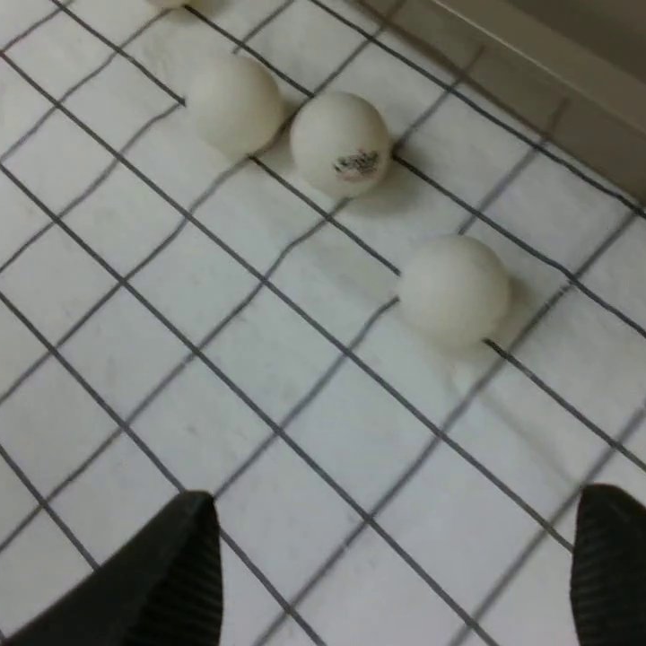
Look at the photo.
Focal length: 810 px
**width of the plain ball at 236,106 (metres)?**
Around 0.039 metres, I'd say.

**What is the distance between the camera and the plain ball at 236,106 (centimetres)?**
33.5 centimetres, roughly.

